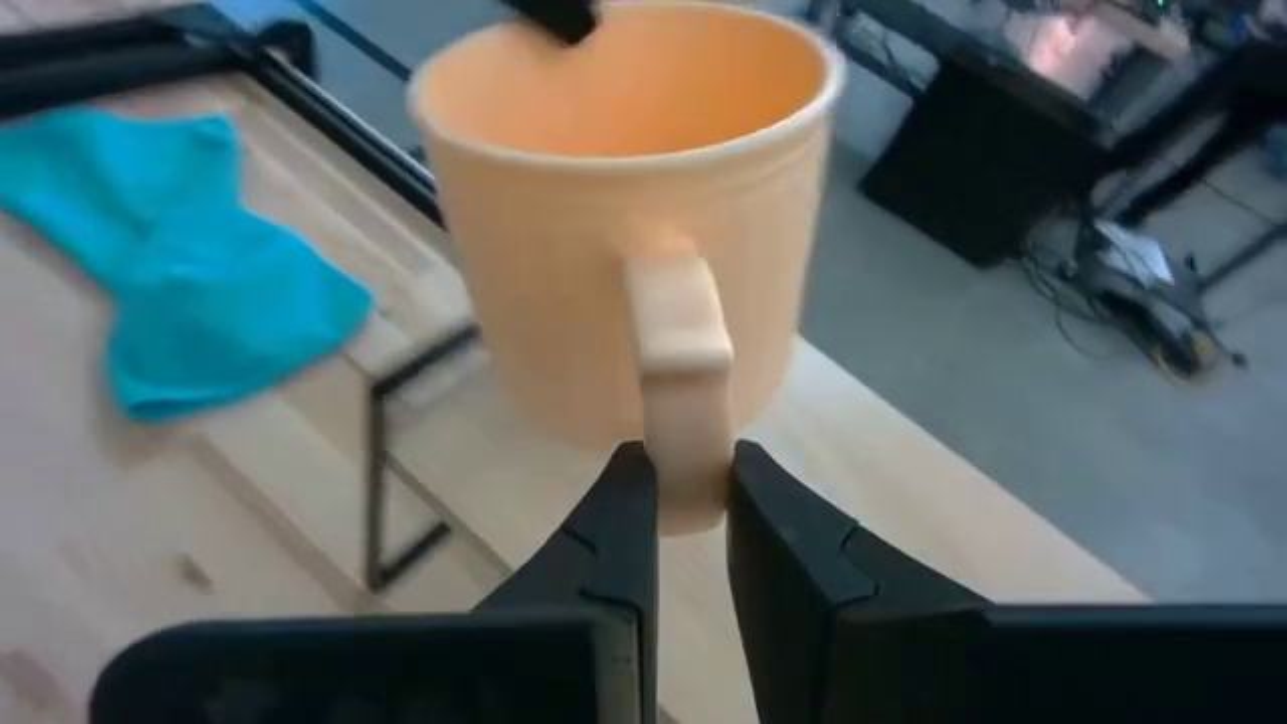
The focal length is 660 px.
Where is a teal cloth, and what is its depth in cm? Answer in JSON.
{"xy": [238, 308], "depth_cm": 40.3}
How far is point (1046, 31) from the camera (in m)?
2.264
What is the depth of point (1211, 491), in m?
2.029
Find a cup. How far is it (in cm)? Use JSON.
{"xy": [636, 258], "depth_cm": 11.0}
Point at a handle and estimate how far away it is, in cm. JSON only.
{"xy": [676, 314], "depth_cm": 9.6}
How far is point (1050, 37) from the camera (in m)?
2.259
